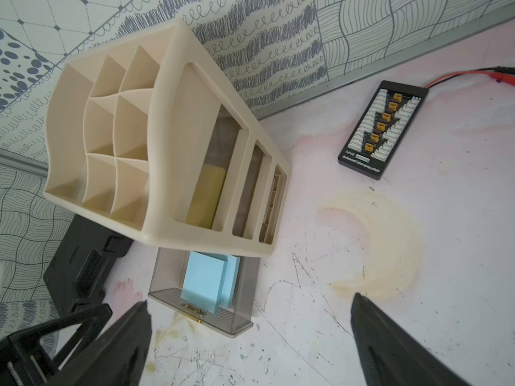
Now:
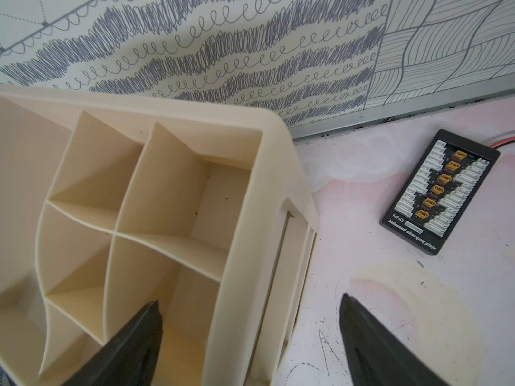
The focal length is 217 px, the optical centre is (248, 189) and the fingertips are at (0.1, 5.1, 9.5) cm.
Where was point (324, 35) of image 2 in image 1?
[271, 17]
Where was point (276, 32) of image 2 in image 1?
[236, 19]
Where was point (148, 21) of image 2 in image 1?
[151, 22]
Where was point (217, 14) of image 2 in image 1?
[194, 12]
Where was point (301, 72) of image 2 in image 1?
[264, 49]
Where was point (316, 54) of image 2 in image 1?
[271, 33]
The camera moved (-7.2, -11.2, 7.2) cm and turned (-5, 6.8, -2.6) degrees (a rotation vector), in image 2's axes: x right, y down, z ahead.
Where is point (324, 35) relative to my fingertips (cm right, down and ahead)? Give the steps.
Match in image 1: (271, 17)
Lens distortion: small
Without the rotation = (271, 17) rotated by (5, -6.8, 2.6) degrees = (255, -14)
Disparity in x = 255 - 324 = -69 px
Pixels from centre = 255 - 248 = 7 px
Depth = (focal length * move right - pixels from centre * move ahead) / disparity = (217 * (-7.2) - 7 * 7.2) / (-69) = (-1562.4 - 50.4) / (-69) = -1612.8 / (-69) = 23.4 cm
Right of the camera ~ 8.1 cm
Down from the camera ~ -15.6 cm
Offset = (right, down, depth) - fingertips = (8.1, -15.6, 23.4) - (0.1, 5.1, 9.5) = (8.0, -20.7, 13.9) cm
If I closed now, would that point be between the fingertips? no
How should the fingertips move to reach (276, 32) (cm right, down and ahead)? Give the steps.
Match in image 1: (236, 19)
Lens distortion: small
Without the rotation = (236, 19) rotated by (5, -6.8, 2.6) degrees = (217, -17)
Disparity in x = 217 - 276 = -59 px
Pixels from centre = 217 - 248 = -31 px
Depth = (focal length * move right - pixels from centre * move ahead) / disparity = (217 * (-7.2) - (-31) * 7.2) / (-59) = (-1562.4 - (-223.2)) / (-59) = -1339.2 / (-59) = 22.7 cm
Right of the camera ~ 2.9 cm
Down from the camera ~ -15.4 cm
Offset = (right, down, depth) - fingertips = (2.9, -15.4, 22.7) - (0.1, 5.1, 9.5) = (2.8, -20.5, 13.2) cm
If I closed now, would that point be between the fingertips? no
